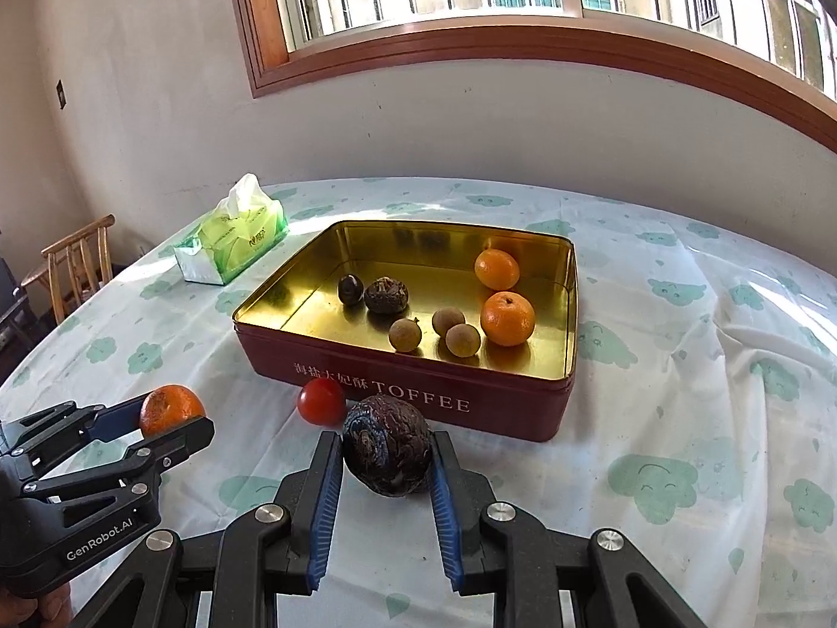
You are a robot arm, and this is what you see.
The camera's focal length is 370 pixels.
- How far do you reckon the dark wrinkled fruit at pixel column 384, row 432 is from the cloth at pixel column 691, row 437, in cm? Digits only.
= 21.2
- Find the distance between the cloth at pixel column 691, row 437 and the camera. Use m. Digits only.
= 0.173
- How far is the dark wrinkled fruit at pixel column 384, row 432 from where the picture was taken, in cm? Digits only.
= 10.8
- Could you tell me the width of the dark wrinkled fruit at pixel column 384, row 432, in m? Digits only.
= 0.028
